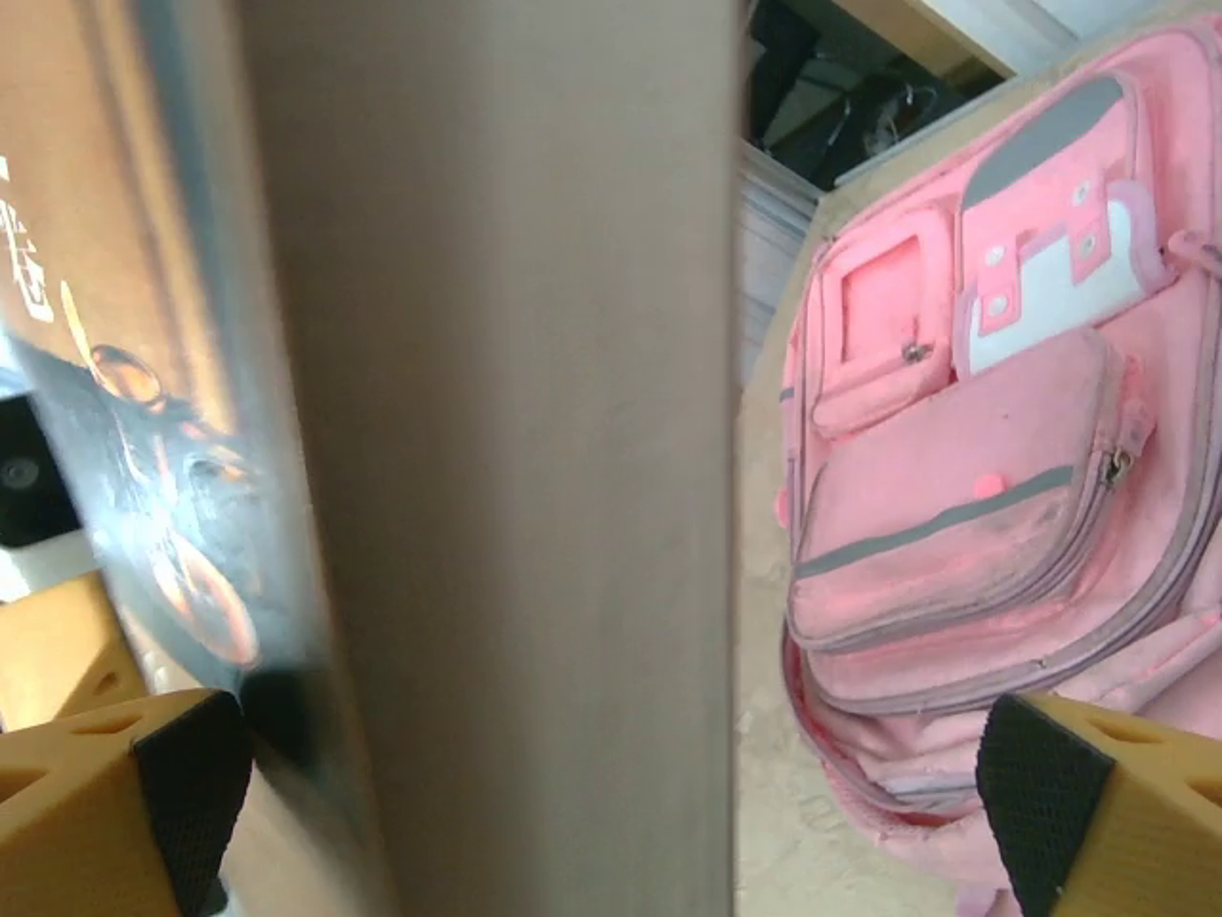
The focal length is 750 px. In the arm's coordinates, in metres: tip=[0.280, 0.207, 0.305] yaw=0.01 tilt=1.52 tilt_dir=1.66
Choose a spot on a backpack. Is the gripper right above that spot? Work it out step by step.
Backpack: at (974, 478)
Where the gripper would land: (617, 727)
Error right in the image ≈ -0.014 m (as if seen from straight overhead; perspective puts the point's pixel right of the landing spot)
Error up in the image ≈ 0.235 m
Image right, in the arm's axes = (cos(yaw), sin(yaw)) = (cos(0.01), sin(0.01)) = (1.000, 0.010)
Image up, in the arm's axes = (-sin(yaw), cos(yaw)) = (-0.010, 1.000)
Move = error right × image right + error up × image up = -0.014 × (1.000, 0.010) + 0.235 × (-0.010, 1.000) = (-0.016, 0.235) m
Goal = tip + move = (0.280, 0.207) + (-0.016, 0.235) = (0.264, 0.442) m
Distance to move = √((-0.016)² + 0.235²) = 0.236 m
Lined up (within 0.02 m)? 0.236 ≥ 0.02, so no
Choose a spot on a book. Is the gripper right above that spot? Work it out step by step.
Book: at (497, 383)
Where the gripper would land: (617, 727)
Error right in the image ≈ 0.034 m (as if seen from straight overhead; perspective puts the point's pixel left of the landing spot)
Error up in the image ≈ 0.003 m
Image right, in the arm's axes = (cos(yaw), sin(yaw)) = (cos(0.01), sin(0.01)) = (1.000, 0.010)
Image up, in the arm's axes = (-sin(yaw), cos(yaw)) = (-0.010, 1.000)
Move = error right × image right + error up × image up = 0.034 × (1.000, 0.010) + 0.003 × (-0.010, 1.000) = (0.034, 0.003) m
Goal = tip + move = (0.280, 0.207) + (0.034, 0.003) = (0.314, 0.210) m
Distance to move = √(0.034² + 0.003²) = 0.034 m
Lined up (within 0.02 m)? 0.034 ≥ 0.02, so no
